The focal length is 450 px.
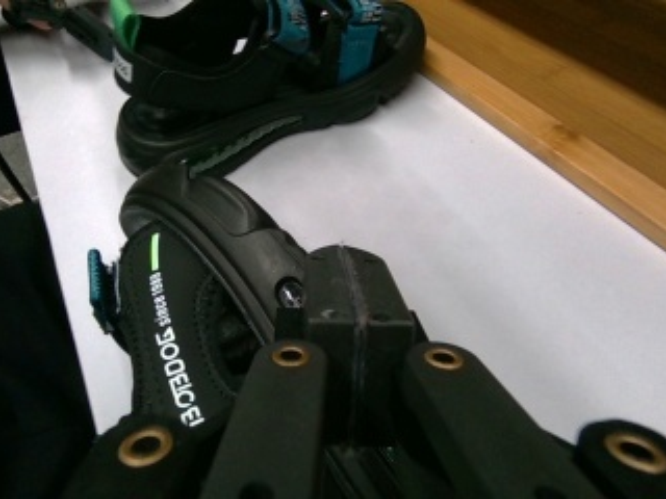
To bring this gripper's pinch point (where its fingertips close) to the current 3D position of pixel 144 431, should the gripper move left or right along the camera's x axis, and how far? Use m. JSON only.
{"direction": "left", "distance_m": 0.023}

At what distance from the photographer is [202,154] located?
236 mm

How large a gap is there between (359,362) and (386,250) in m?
0.143

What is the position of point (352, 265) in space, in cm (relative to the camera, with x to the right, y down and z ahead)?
(0.4, 0.3, 10.1)

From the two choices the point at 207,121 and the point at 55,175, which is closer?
the point at 207,121

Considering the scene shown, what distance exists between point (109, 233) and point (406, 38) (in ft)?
0.659

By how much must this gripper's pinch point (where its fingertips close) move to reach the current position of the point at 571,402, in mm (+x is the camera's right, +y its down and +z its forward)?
(88, 50, 61)

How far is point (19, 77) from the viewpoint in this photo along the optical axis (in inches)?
13.21

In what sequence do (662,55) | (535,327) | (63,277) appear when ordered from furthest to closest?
(662,55), (63,277), (535,327)

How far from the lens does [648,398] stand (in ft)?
0.570

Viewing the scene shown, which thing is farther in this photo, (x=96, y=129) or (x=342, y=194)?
(x=96, y=129)

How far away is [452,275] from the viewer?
0.684ft

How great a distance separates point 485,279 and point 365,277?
12.7 centimetres

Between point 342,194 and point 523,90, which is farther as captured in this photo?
point 523,90

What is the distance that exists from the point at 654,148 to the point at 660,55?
0.277 feet

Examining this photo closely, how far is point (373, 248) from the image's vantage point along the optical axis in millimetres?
220

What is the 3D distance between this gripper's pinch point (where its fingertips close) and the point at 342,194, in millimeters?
134

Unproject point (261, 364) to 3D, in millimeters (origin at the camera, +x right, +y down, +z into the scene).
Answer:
(-11, 17, 68)

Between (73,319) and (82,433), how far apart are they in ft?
0.402

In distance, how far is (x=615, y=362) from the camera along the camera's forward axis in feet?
0.597

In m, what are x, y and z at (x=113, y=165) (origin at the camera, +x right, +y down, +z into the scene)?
(-0.135, -0.052, 0.268)

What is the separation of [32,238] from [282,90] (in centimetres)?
23.2

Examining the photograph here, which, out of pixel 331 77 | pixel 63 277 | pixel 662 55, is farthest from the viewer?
pixel 662 55

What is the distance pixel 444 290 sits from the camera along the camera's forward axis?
205 mm

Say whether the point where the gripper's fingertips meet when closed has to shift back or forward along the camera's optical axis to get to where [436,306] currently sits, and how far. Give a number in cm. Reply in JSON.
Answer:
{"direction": "forward", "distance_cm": 8.7}

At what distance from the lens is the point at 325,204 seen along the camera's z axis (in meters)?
0.238

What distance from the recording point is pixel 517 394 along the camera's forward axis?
0.579ft
